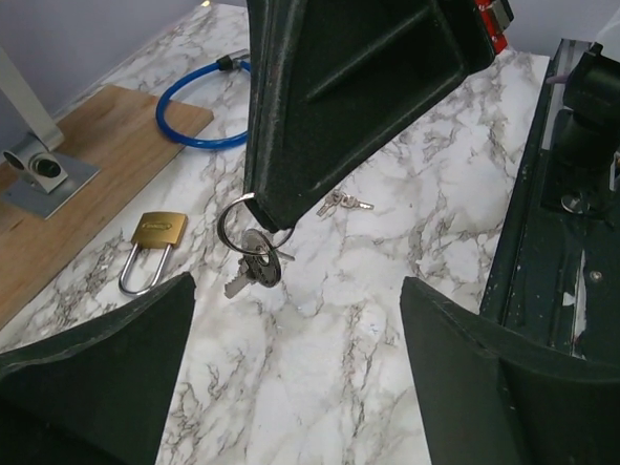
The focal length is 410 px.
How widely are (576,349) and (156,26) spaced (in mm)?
898

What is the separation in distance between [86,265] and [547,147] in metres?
0.606

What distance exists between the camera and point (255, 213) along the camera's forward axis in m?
0.117

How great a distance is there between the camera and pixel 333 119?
0.119 m

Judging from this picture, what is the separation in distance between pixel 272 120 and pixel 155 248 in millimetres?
417

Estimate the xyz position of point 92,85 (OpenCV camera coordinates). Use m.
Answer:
(-0.389, -0.263, 0.736)

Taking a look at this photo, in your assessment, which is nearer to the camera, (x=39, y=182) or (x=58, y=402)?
(x=58, y=402)

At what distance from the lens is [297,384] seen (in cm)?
37.5

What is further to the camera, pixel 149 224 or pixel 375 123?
pixel 149 224

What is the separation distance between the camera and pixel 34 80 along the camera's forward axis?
0.651 meters

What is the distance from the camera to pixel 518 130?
0.573 meters

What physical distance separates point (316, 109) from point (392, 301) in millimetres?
333

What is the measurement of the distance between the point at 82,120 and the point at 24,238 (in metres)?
0.236

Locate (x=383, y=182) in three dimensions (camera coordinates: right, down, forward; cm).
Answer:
(9.4, -6.5, 52.8)

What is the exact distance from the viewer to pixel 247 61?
72.3 cm

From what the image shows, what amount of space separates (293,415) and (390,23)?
0.325 m

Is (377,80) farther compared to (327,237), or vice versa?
(327,237)

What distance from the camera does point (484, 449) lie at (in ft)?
0.276

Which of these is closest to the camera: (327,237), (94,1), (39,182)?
(327,237)

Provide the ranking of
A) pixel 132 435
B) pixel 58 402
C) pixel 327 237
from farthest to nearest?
pixel 327 237, pixel 132 435, pixel 58 402

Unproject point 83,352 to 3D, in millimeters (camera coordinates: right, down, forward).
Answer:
(-46, 24, 84)

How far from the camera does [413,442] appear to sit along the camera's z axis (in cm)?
33.7

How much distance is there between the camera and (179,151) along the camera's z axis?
0.593m
